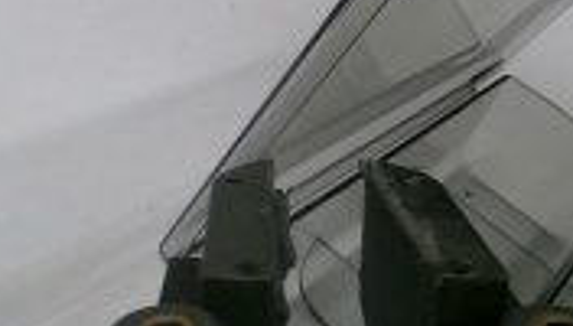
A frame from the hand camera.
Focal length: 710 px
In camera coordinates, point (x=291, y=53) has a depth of 12.8 inches.
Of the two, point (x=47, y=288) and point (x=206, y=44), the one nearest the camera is point (x=47, y=288).
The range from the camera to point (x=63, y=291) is 7.3 inches.
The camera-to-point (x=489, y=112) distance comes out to 10.9 inches.
